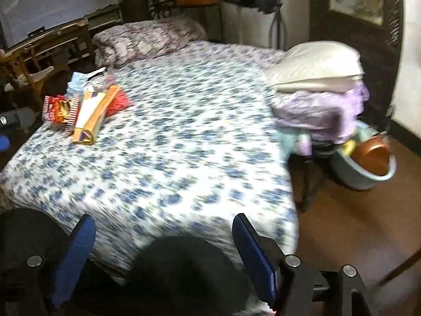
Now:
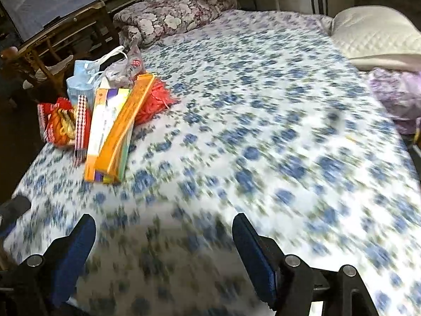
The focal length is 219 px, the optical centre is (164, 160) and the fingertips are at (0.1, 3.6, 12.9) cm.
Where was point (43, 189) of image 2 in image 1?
[40, 151]
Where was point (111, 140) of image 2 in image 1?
[92, 116]
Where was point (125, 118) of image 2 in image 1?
[101, 107]
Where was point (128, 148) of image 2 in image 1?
[100, 127]
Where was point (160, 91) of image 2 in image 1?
[123, 97]
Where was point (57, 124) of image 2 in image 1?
[57, 110]
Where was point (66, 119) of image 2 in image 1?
[64, 106]
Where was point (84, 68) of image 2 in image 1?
[78, 77]
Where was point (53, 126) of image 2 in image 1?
[54, 110]
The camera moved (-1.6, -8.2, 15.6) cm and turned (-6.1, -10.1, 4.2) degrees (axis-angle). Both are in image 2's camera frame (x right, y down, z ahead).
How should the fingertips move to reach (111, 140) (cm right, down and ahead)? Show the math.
Match in image 1: (92, 116)
Lens distortion: small
Corrected for the turn = (92, 116) rotated by (6.1, 10.1, -4.2) degrees = (128, 97)
Parallax in y = 97 - 140 = -43 px
Pixels from centre = 97 - 160 = -63 px
Depth = (focal length × move down - pixels from centre × move ahead) / parallax = (219 × (-8.2) - (-63) × 15.6) / (-43) = (-1795.8 - (-982.8)) / (-43) = -813 / (-43) = 18.9 cm
Right of the camera ≈ -4.8 cm
Down from the camera ≈ -1.7 cm
Offset = (right, down, depth) - fingertips = (-4.8, -1.7, 18.9) - (0.1, 3.6, 12.9) = (-4.9, -5.3, 6.0) cm
Between the fingers? no
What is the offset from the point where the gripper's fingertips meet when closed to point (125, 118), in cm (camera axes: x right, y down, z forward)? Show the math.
Match in image 1: (101, 107)
Lens distortion: too large to triangulate
Depth by eye ≈ 18.6 cm
Right of the camera = (x - centre x) × depth / focal length = (125 - 164) × 18.6 / 219 = -3.3 cm
Down from the camera = (y - centre y) × depth / focal length = (118 - 160) × 18.6 / 219 = -3.6 cm
Offset = (right, down, depth) - fingertips = (-3.3, -3.6, 18.6) - (0.1, 3.6, 12.9) = (-3.4, -7.2, 5.7) cm
Between the fingers? no
